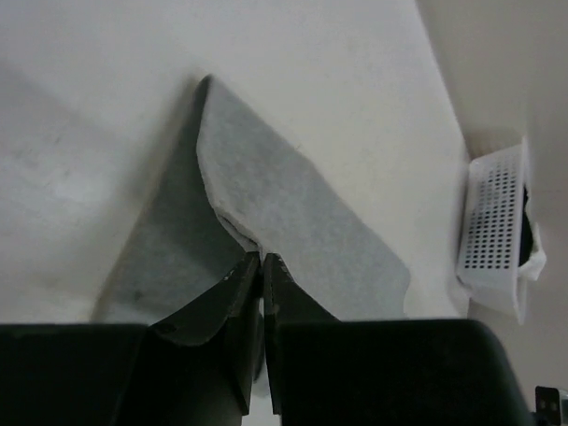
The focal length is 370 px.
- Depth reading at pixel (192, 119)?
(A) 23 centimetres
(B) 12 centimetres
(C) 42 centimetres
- A
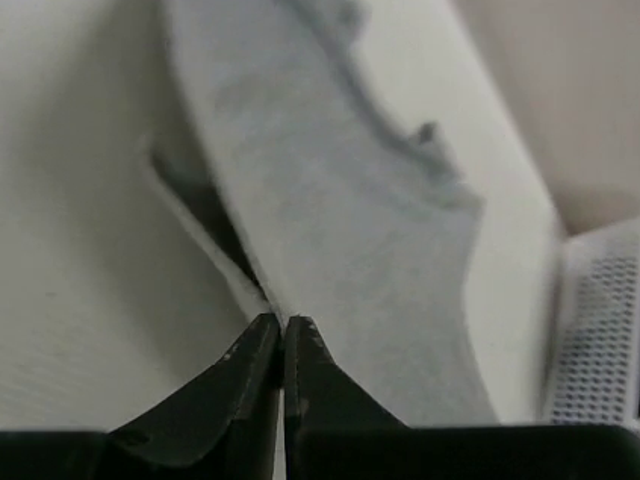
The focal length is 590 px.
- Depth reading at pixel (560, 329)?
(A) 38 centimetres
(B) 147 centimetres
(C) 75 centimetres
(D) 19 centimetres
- C
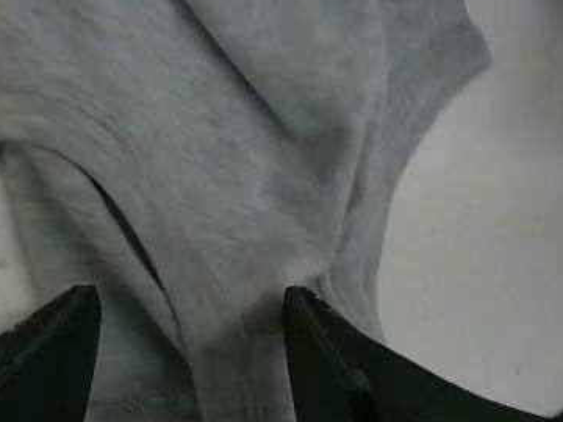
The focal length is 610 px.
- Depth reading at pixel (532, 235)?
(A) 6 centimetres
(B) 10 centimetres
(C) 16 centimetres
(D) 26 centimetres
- D
